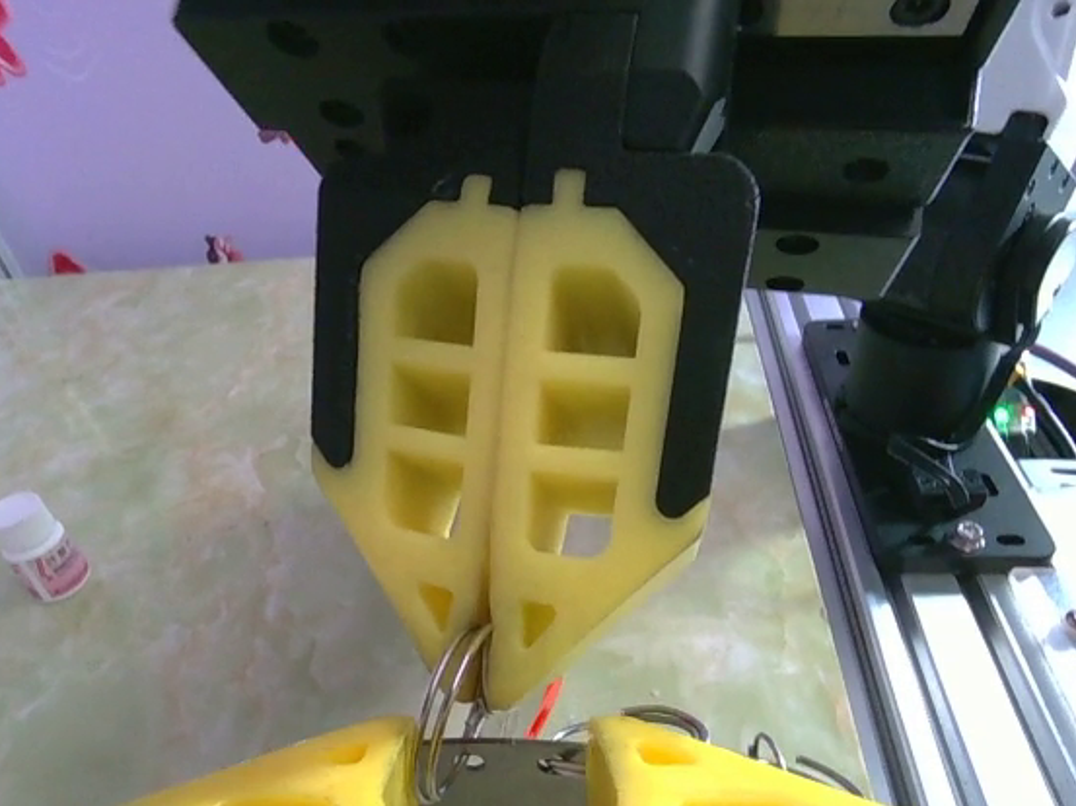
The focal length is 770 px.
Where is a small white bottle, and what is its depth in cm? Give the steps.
Position in the image: (39, 553)
Edge pixels: (2, 500), (71, 594)
Size in the image = √((71 - 2)² + (594 - 500)²) = 117 px
Actual size ≈ 5.6 cm
Distance from the camera = focal length · actual size / size in the image = 770 · 5.6 / 117 = 36.9 cm
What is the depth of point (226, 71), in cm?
10.5
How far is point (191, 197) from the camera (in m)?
0.708
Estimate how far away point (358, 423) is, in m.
0.097
